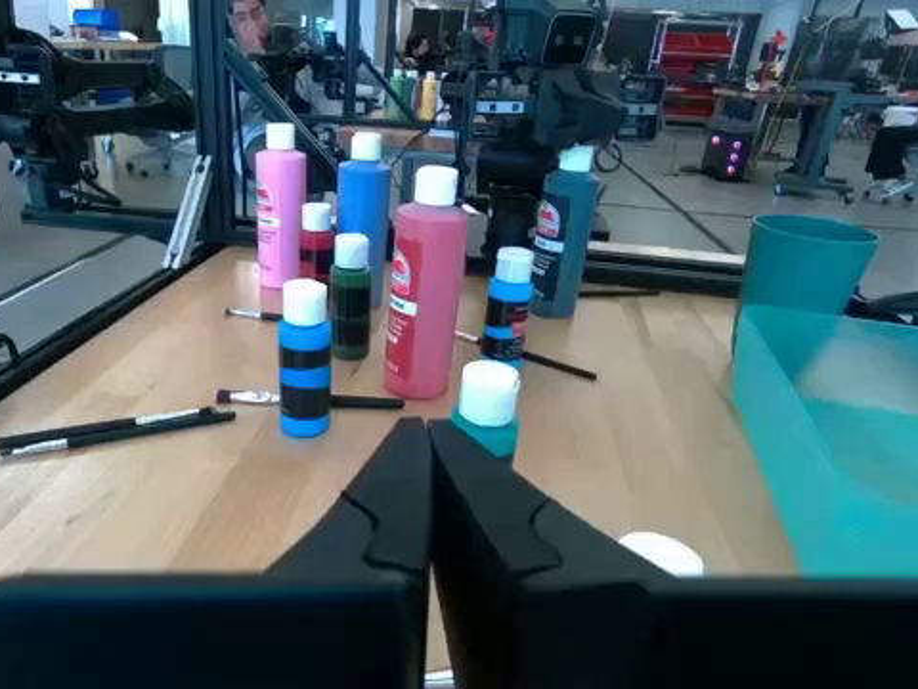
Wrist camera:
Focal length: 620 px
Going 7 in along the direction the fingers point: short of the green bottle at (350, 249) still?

yep

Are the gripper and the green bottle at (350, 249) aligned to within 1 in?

nope

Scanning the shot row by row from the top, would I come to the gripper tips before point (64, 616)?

yep

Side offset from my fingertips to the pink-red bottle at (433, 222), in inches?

right: 1.1

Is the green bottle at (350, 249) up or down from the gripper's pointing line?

down

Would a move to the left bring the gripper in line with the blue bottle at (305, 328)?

yep

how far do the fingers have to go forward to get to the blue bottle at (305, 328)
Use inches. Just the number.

10.4

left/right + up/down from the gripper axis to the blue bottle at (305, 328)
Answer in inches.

left: 2.1, then down: 2.8

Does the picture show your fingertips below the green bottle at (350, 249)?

yep

